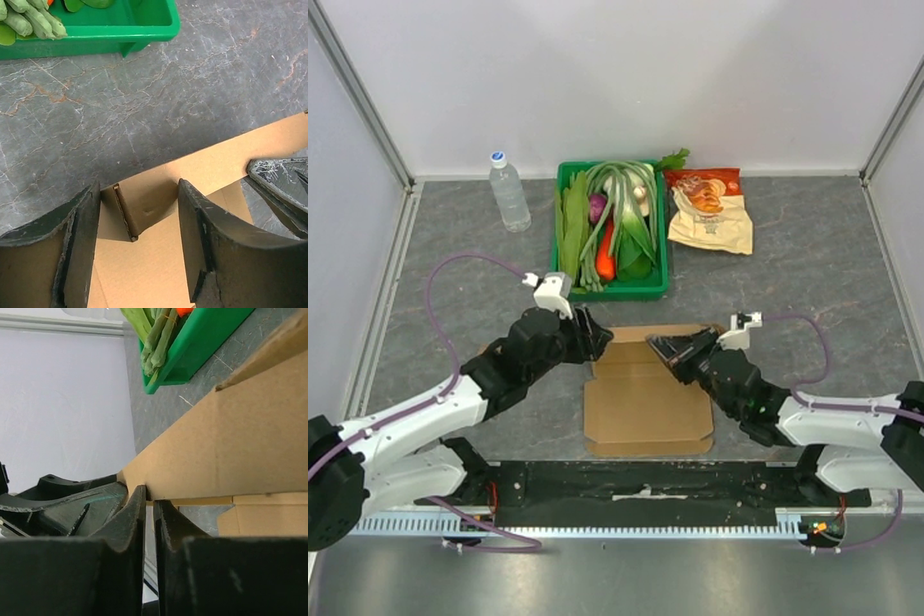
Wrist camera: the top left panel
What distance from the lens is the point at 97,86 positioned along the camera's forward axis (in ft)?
0.894

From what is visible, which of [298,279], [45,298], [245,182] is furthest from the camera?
[245,182]

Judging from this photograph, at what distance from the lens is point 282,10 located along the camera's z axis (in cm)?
50.2

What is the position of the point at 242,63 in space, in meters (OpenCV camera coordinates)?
(0.142, -0.146, 0.410)

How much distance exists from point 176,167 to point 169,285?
0.613 feet

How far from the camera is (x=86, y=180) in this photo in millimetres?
251

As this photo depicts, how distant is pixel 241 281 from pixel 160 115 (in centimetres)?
26.4

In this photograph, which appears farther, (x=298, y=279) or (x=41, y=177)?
(x=41, y=177)

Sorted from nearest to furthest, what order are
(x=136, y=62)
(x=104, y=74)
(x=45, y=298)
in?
(x=45, y=298) → (x=104, y=74) → (x=136, y=62)

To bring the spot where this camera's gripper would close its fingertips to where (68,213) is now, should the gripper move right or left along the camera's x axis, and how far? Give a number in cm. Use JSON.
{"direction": "left", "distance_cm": 2.3}

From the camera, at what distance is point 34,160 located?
0.229m

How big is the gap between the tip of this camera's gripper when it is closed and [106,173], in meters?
0.121

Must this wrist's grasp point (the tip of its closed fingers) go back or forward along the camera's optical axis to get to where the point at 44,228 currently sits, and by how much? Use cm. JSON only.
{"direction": "back", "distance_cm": 7.0}

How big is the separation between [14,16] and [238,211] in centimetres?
32.9

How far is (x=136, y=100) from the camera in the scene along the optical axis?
0.296 meters

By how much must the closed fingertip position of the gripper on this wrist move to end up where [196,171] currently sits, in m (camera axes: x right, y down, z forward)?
(0.037, -0.009, 0.016)

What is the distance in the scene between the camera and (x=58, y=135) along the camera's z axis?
0.797 ft

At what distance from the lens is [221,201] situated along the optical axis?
0.337 m

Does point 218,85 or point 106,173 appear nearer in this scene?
point 106,173

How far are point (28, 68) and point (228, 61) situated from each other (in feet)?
0.954

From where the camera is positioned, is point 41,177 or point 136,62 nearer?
point 41,177

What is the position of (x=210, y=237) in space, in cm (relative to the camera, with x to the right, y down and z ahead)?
(1.7, 2.5, 7.7)

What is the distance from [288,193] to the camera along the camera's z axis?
182mm

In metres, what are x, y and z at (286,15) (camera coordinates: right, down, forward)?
(0.260, -0.274, 0.505)

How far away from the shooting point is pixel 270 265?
4.8cm

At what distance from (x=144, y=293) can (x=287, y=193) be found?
0.179 meters

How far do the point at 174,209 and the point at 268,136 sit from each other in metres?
0.097
